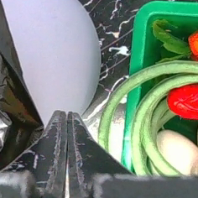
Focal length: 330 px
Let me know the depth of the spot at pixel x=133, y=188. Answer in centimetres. 3.5 centimetres
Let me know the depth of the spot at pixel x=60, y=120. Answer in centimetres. 13.1 centimetres
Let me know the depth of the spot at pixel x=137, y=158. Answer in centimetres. 28.1 centimetres
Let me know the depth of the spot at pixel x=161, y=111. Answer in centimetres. 30.8 centimetres
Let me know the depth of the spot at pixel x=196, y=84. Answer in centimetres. 29.4 centimetres
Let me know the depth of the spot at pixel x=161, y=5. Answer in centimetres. 27.8 centimetres
